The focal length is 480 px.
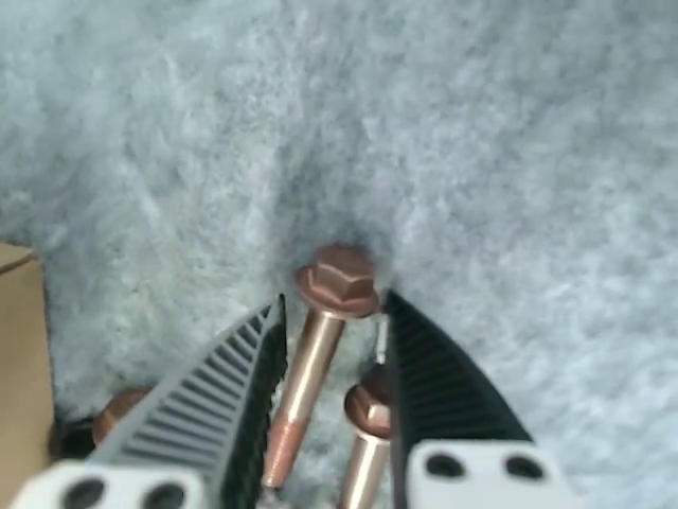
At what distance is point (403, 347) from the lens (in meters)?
0.103

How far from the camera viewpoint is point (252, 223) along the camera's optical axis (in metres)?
0.114

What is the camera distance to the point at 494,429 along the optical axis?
0.083 metres

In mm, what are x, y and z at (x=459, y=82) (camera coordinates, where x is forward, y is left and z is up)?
(99, -26, 37)

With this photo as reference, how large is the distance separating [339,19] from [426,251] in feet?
0.176

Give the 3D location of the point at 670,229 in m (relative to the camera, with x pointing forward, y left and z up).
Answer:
(0.108, -0.075, 0.007)

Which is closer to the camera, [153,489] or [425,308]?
[153,489]

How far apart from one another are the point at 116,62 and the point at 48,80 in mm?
16

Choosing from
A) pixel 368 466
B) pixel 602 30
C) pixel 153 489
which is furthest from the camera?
pixel 368 466

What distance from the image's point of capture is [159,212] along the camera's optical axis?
11.5 centimetres

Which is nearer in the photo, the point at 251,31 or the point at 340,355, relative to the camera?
the point at 251,31

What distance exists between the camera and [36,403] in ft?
0.435

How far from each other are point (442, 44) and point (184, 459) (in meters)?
0.091

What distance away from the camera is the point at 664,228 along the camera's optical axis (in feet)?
0.354

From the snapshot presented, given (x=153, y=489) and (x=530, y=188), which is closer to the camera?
(x=153, y=489)

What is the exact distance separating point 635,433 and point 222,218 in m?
0.123

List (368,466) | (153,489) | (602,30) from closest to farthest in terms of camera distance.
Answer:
(153,489) < (602,30) < (368,466)

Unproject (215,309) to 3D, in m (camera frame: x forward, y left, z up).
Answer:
(0.125, 0.031, -0.013)

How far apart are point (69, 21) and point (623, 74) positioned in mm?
114

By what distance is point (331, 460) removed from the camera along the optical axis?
0.142 meters

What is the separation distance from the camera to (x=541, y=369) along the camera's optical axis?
125 millimetres

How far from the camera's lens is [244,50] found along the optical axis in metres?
0.100

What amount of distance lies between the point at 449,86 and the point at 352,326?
0.062 m
